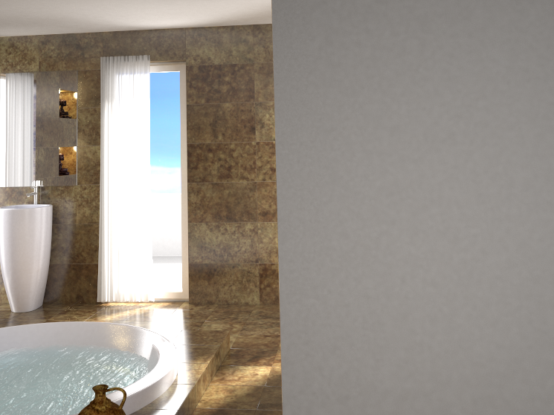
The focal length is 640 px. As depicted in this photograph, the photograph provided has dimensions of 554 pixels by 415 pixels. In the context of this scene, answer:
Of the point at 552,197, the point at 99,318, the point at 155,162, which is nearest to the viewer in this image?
the point at 552,197

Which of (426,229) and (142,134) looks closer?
(426,229)

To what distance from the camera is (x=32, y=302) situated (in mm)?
5868

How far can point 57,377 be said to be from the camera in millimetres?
4025

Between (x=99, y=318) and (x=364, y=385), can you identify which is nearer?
(x=364, y=385)

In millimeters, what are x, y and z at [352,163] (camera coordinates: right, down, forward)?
(221, -130, 1910)

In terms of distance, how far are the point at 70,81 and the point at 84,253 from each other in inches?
62.9

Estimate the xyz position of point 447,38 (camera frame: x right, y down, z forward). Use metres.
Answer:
(0.50, -0.49, 1.84)

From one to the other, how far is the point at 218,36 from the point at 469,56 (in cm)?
419

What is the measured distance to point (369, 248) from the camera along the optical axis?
193cm

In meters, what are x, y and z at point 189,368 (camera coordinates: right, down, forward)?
(-0.51, 0.91, 3.99)

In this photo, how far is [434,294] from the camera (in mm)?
1922

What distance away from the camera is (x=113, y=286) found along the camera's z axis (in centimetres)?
604

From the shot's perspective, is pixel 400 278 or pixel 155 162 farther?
pixel 155 162

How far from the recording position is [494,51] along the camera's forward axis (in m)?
1.83

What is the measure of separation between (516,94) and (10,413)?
2972 mm

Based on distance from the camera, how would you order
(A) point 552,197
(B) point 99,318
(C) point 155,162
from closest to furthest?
(A) point 552,197 < (B) point 99,318 < (C) point 155,162

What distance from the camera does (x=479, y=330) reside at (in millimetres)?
1919

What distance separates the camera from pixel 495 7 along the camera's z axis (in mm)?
1814

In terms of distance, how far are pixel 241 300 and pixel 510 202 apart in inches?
168

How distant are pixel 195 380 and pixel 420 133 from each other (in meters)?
2.40

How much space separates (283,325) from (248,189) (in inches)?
153

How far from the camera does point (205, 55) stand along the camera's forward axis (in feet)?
18.9
